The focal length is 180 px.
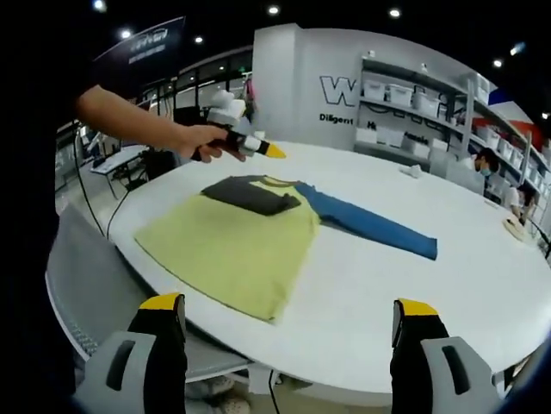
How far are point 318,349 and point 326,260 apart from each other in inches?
6.22

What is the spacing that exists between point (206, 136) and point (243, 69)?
3.793 m

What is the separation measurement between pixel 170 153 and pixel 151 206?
2326mm

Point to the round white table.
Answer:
(482, 293)

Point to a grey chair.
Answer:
[86,284]

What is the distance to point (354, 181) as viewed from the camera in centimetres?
62.3

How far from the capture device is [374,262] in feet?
0.971

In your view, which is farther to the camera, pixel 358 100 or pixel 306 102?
pixel 306 102

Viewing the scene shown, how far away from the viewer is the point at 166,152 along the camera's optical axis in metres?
2.144

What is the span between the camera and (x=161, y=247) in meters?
0.301

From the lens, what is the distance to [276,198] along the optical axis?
0.475m

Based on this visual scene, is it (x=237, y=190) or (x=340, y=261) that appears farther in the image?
(x=237, y=190)

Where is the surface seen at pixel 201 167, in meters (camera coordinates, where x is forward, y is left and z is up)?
(0.712, 0.363, 0.208)

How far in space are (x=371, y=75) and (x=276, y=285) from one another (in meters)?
2.867

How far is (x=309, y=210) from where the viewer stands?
0.432 meters

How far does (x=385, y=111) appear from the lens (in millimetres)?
2017

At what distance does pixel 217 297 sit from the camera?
0.751 ft

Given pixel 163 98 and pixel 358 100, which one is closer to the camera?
pixel 358 100

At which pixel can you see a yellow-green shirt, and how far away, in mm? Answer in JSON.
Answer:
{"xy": [232, 251], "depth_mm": 310}

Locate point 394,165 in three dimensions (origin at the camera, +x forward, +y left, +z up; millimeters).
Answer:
(929, -659, 305)
